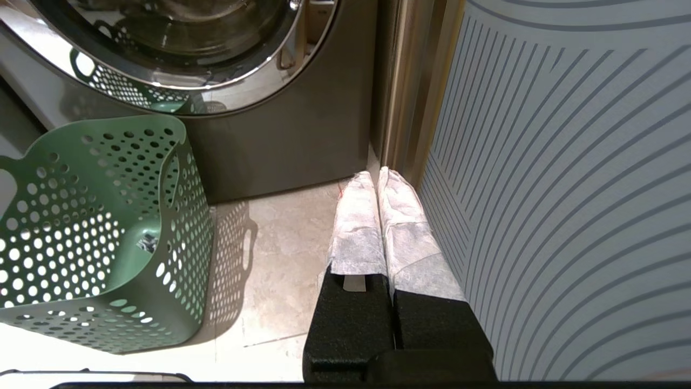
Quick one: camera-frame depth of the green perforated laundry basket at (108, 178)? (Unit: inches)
around 29.4 inches
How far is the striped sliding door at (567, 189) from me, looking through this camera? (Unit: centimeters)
around 22.2 centimeters
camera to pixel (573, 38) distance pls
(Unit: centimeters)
around 20.1 centimeters
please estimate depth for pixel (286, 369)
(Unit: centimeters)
around 65.6 centimeters
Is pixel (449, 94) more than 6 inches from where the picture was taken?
yes
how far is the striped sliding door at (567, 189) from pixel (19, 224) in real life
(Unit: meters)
around 0.776 meters
